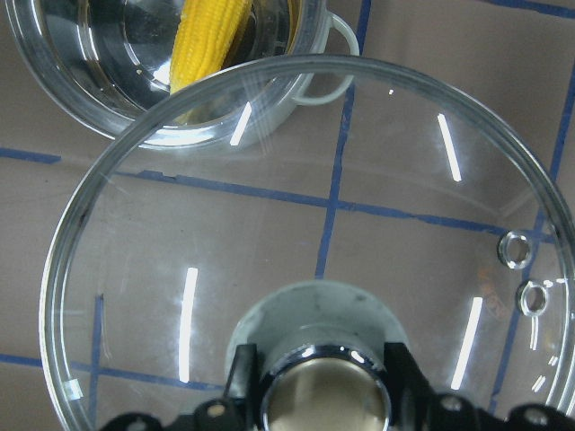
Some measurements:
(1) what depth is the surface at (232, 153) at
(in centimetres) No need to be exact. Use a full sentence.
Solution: Looking through the camera, the surface at (232, 153) is about 45 centimetres away.
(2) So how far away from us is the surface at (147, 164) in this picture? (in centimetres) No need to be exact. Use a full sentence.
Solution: Relative to the camera, the surface at (147, 164) sits at a depth of 43 centimetres.
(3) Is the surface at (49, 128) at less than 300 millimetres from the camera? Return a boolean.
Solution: False
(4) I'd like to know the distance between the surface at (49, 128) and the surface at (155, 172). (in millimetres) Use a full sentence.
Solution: A string stretched from the surface at (49, 128) to the surface at (155, 172) would measure 132 millimetres.
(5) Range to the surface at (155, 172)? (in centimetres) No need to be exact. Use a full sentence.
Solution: Seen from the camera, the surface at (155, 172) lies at a depth of 43 centimetres.
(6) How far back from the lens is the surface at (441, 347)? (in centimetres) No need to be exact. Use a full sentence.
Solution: The surface at (441, 347) appears at a camera distance of 48 centimetres.
